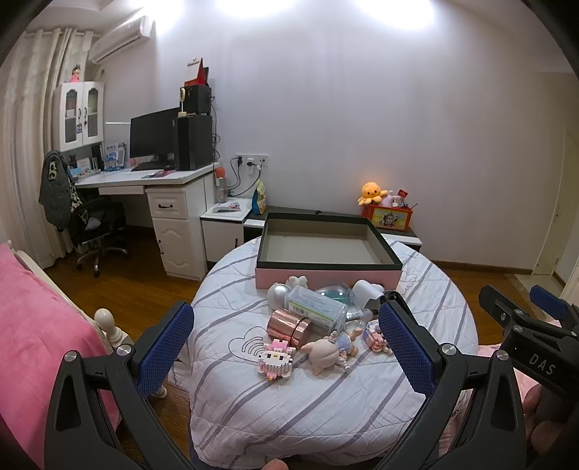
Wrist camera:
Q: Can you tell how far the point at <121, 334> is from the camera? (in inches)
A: 20.1 in.
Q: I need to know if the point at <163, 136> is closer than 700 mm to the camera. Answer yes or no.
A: No.
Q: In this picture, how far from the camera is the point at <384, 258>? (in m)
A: 0.464 m.
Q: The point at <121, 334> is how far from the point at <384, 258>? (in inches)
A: 30.6 in.
